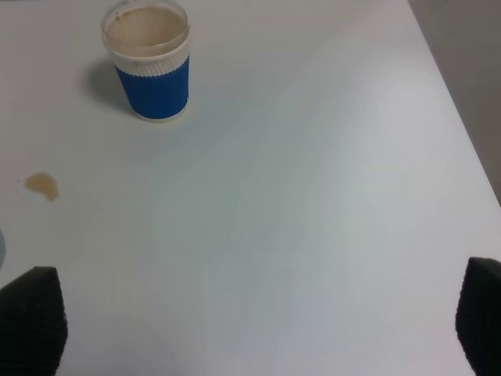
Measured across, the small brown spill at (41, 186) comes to 0.02 m.
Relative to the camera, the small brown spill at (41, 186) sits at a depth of 0.41 m.
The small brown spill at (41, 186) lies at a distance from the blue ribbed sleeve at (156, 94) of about 0.13 m.
